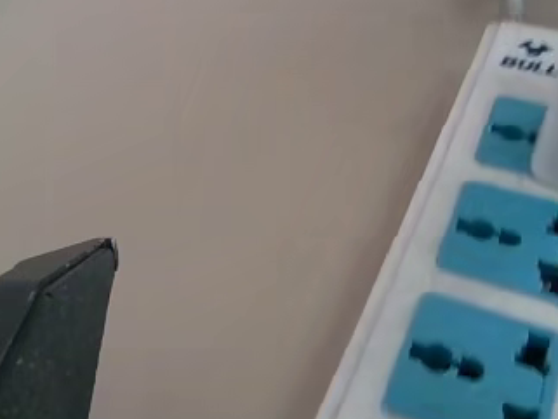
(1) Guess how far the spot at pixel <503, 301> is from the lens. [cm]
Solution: 16.3
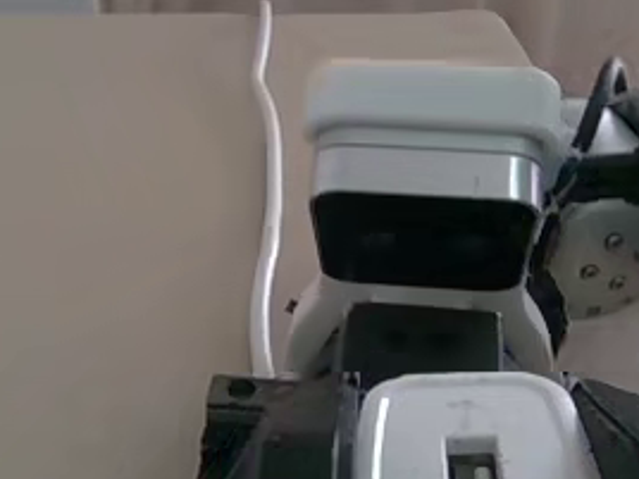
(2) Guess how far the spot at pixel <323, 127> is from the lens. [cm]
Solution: 17.3
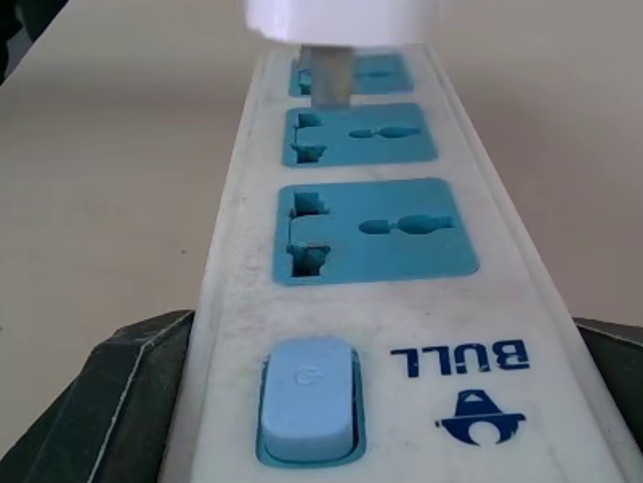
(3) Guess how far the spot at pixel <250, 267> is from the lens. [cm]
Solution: 10.1
